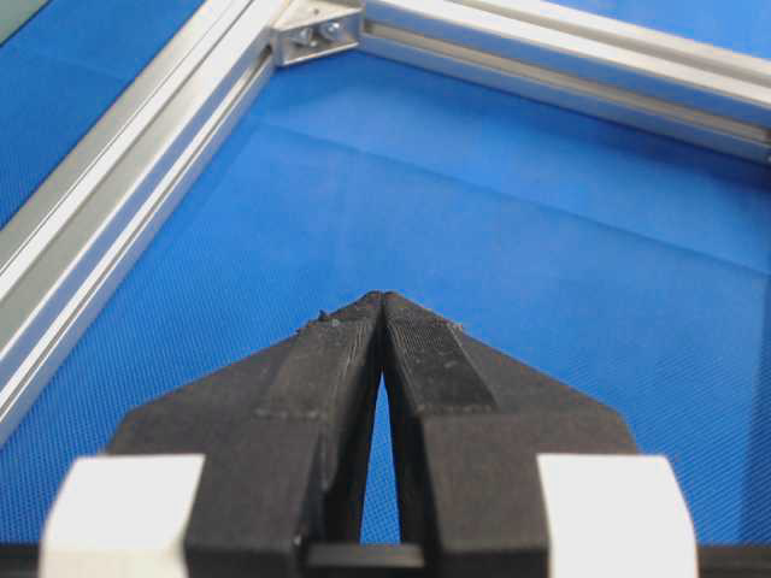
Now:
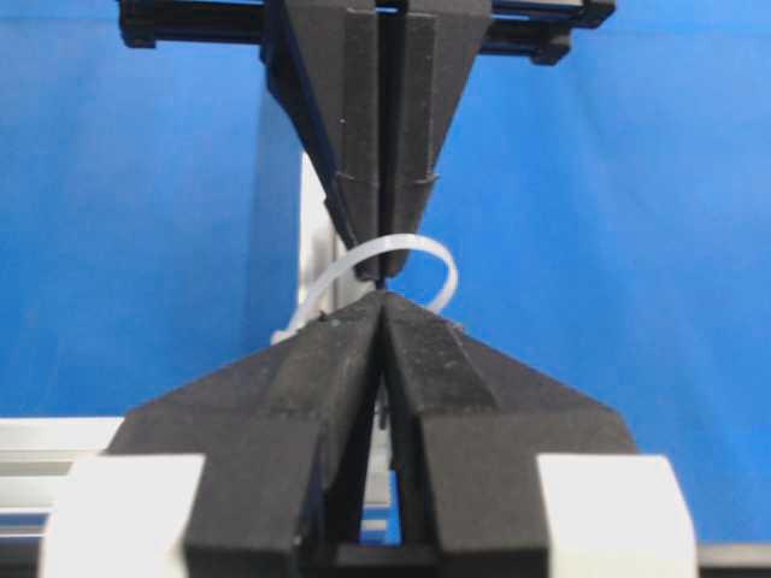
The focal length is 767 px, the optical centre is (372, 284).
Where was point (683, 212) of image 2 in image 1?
out of view
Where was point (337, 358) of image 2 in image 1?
on the gripper
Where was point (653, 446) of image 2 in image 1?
out of view
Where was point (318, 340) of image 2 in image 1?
on the gripper
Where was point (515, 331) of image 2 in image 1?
out of view
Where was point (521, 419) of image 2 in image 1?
on the gripper
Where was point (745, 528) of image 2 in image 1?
out of view
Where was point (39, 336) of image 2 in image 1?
out of view
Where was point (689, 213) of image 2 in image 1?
out of view
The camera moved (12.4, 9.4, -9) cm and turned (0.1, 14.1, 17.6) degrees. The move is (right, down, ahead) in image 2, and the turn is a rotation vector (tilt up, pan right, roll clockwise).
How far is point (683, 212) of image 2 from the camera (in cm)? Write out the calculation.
In image 1: out of view, so can't triangulate
Depth by eye ≈ 33.7 cm
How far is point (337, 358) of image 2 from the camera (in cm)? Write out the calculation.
In image 1: it moves with the camera, so can't triangulate
Depth by eye ≈ 10.2 cm
